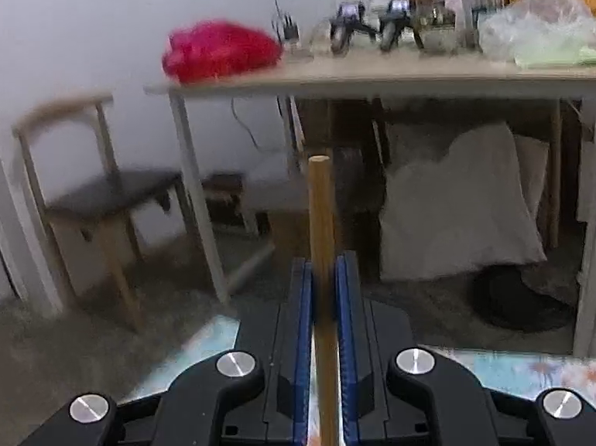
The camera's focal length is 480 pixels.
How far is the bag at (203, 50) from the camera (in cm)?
127.9
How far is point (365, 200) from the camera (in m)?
1.41
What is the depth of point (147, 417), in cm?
7.3
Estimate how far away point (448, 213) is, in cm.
142.3
